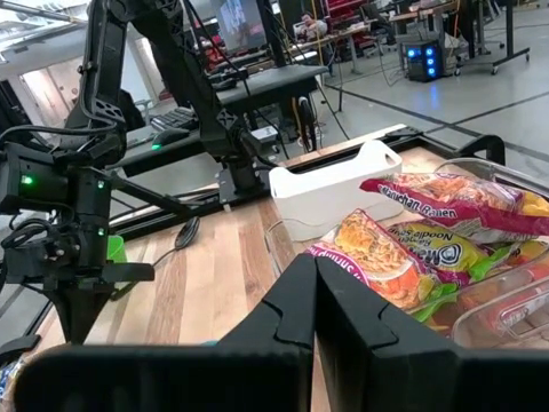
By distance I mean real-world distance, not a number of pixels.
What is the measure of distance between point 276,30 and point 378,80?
4.506 metres

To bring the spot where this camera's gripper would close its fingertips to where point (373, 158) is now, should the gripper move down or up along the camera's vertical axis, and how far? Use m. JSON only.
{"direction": "up", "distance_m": 0.099}

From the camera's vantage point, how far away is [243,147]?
71.7 centimetres

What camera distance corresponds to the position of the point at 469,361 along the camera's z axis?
0.034m

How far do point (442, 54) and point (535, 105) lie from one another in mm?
1966

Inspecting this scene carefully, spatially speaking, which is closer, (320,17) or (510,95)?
(510,95)

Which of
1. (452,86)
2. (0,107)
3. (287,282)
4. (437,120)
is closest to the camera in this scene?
(287,282)

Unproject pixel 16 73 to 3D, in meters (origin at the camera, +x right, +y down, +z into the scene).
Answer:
(-3.232, -1.655, 4.681)

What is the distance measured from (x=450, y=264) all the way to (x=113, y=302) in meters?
0.476

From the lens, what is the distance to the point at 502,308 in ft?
1.001

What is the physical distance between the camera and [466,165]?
61.4cm

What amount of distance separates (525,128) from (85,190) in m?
3.227

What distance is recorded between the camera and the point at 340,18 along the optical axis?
556.4cm

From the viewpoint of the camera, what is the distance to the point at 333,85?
582.4 centimetres

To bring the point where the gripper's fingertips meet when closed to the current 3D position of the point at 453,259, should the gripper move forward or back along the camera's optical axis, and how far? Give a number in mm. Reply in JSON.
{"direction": "forward", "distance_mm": 195}

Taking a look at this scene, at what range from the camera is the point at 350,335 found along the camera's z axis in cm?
6.6

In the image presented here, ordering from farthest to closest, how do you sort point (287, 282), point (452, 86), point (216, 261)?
point (452, 86)
point (216, 261)
point (287, 282)

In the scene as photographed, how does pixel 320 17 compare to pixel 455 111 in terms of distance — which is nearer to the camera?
pixel 455 111

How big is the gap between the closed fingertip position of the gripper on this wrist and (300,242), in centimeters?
45.9

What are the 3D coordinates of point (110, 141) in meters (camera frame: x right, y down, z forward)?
(-0.200, -0.079, 0.456)

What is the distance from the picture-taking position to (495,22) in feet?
17.575

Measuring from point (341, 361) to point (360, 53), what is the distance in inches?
263.51

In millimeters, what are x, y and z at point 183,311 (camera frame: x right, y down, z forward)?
(-120, 140, 492)

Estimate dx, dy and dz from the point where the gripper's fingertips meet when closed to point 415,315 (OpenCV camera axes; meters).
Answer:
(0.100, 0.067, 0.182)

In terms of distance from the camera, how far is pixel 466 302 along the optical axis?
0.300 meters

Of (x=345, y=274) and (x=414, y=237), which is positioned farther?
(x=414, y=237)

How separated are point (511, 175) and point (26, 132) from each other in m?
0.654
